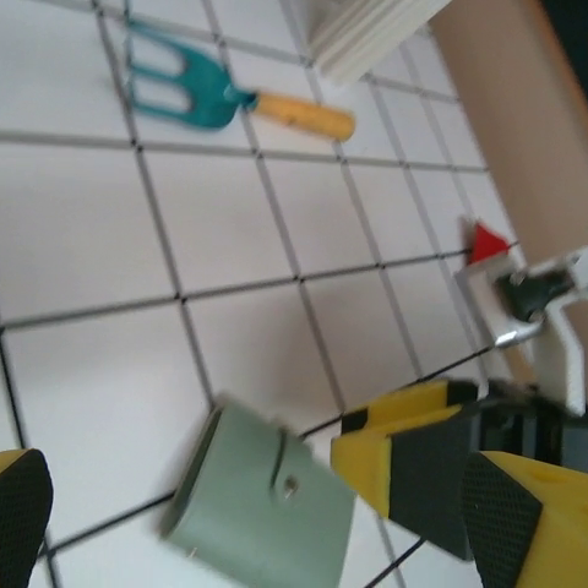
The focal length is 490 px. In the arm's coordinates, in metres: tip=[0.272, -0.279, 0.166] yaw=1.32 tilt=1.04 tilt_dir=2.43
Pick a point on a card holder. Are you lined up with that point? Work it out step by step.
Card holder: at (251, 496)
Where the gripper would land, going straight down: (35, 495)
Offset right in the picture ≈ 0.105 m
Offset up in the picture ≈ 0.001 m
Picture right, in the arm's axes = (cos(yaw), sin(yaw)) = (cos(1.32), sin(1.32)) = (0.248, 0.969)
Picture up, in the arm's axes = (-sin(yaw), cos(yaw)) = (-0.969, 0.248)
Move = offset right × picture right + offset up × picture up = 0.105 × (0.248, 0.969) + 0.001 × (-0.969, 0.248) = (0.025, 0.102) m
New position = tip + move = (0.272, -0.279) + (0.025, 0.102) = (0.297, -0.177) m
Length of the move = √(0.025² + 0.102²) = 0.105 m
Lined up (within 0.02 m)? 0.105 ≥ 0.02, so no
